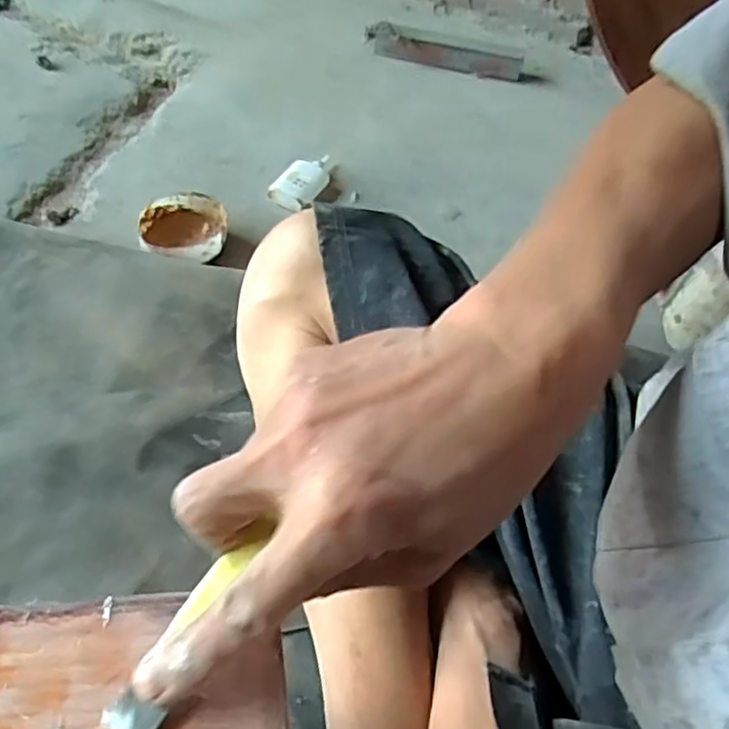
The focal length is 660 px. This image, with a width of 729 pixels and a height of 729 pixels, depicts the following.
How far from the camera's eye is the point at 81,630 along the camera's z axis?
0.231 metres

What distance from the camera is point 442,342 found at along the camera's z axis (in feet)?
0.779

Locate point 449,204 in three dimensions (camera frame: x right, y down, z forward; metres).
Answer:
(0.101, -0.196, 0.825)

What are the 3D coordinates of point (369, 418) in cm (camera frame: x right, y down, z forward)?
(0.1, 1.7, 20.9)

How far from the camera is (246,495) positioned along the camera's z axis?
0.213 m

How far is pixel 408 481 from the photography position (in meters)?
0.201

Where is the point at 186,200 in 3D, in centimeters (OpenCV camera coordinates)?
(-20.5, -18.8, 74.1)

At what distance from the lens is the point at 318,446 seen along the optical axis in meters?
0.203

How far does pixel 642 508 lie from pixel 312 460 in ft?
0.517

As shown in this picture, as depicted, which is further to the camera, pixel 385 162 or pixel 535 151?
pixel 535 151

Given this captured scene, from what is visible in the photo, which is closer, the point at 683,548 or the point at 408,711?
the point at 683,548

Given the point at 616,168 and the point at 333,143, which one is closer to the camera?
the point at 616,168

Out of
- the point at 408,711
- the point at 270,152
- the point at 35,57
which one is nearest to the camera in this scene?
the point at 408,711

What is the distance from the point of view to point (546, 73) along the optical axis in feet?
3.379

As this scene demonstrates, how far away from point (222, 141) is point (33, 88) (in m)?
0.289

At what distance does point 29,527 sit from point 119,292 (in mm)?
240

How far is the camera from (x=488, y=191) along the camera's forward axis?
854mm

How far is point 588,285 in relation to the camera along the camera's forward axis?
250 mm

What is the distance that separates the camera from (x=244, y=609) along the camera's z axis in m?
0.202

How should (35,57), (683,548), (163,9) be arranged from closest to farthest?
(683,548) < (35,57) < (163,9)

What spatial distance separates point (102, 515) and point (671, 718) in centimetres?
41.7

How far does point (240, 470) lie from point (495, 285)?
0.117 metres

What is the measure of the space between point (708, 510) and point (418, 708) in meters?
0.231
